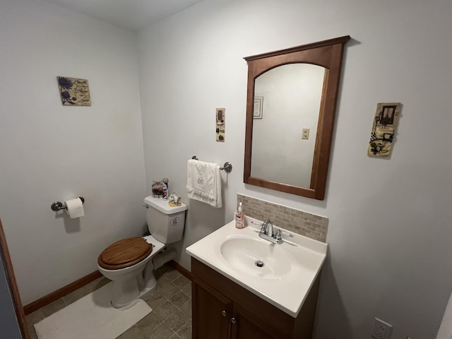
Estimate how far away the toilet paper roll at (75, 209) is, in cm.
168.4
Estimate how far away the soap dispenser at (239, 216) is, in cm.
139.4
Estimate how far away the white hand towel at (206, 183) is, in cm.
156.6
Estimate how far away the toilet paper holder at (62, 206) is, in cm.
164.8
